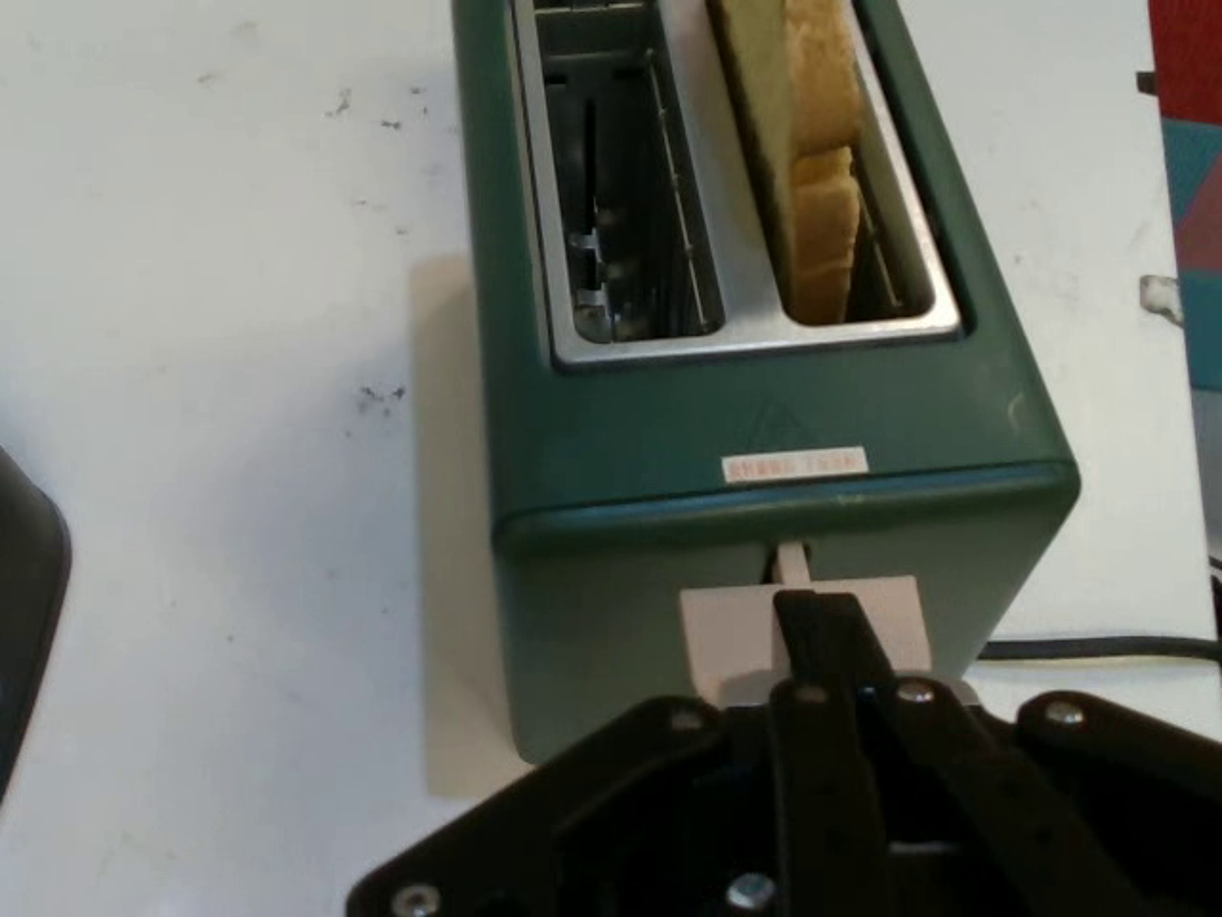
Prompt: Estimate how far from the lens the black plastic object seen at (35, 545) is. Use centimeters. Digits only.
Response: 38.6

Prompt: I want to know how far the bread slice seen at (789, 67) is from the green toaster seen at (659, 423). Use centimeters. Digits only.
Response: 7.9

